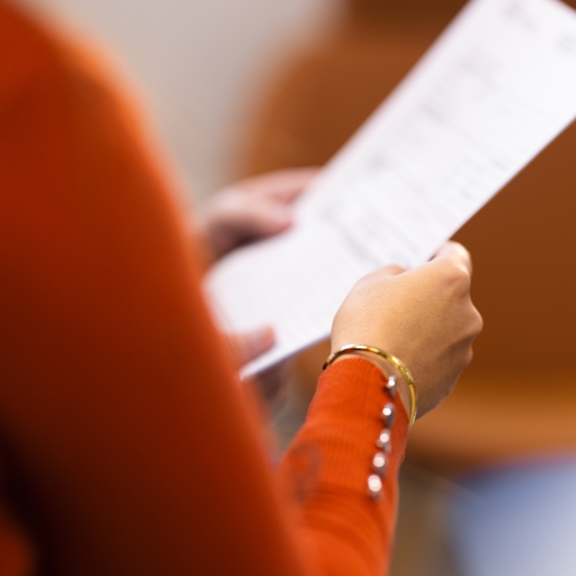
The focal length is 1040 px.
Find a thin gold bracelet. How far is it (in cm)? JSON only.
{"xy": [390, 360], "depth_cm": 59.7}
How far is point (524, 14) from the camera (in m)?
0.743
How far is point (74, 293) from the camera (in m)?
0.444
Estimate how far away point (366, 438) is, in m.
0.570
